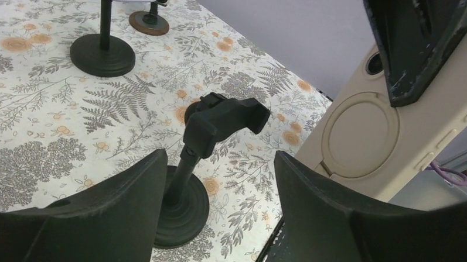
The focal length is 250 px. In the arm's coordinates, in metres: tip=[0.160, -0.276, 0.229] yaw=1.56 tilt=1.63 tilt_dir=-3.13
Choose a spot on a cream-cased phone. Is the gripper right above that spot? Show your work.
Cream-cased phone: pixel (375, 141)
Going straight down, the gripper lands at: (159, 258)
Offset right in the image ≈ 0.080 m
Offset up in the image ≈ 0.004 m
Image right, in the arm's axes = (cos(yaw), sin(yaw)) = (cos(1.56), sin(1.56)) = (0.011, 1.000)
Image up, in the arm's axes = (-sin(yaw), cos(yaw)) = (-1.000, 0.011)
Move = offset right × image right + offset up × image up = 0.080 × (0.011, 1.000) + 0.004 × (-1.000, 0.011) = (-0.003, 0.080) m
New position = tip + move = (0.160, -0.276) + (-0.003, 0.080) = (0.157, -0.196) m
Distance to move = √((-0.003)² + 0.080²) = 0.080 m
Lined up (within 0.02 m)? 0.080 ≥ 0.02, so no
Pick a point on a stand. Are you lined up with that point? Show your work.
Stand: pixel (218, 116)
Going straight down, the gripper lands at: (159, 258)
Offset right in the image ≈ -0.001 m
Offset up in the image ≈ 0.040 m
Image right, in the arm's axes = (cos(yaw), sin(yaw)) = (cos(1.56), sin(1.56)) = (0.011, 1.000)
Image up, in the arm's axes = (-sin(yaw), cos(yaw)) = (-1.000, 0.011)
Move = offset right × image right + offset up × image up = -0.001 × (0.011, 1.000) + 0.040 × (-1.000, 0.011) = (-0.040, -0.001) m
New position = tip + move = (0.160, -0.276) + (-0.040, -0.001) = (0.120, -0.277) m
Distance to move = √((-0.040)² + (-0.001)²) = 0.040 m
Lined up (within 0.02 m)? 0.040 ≥ 0.02, so no
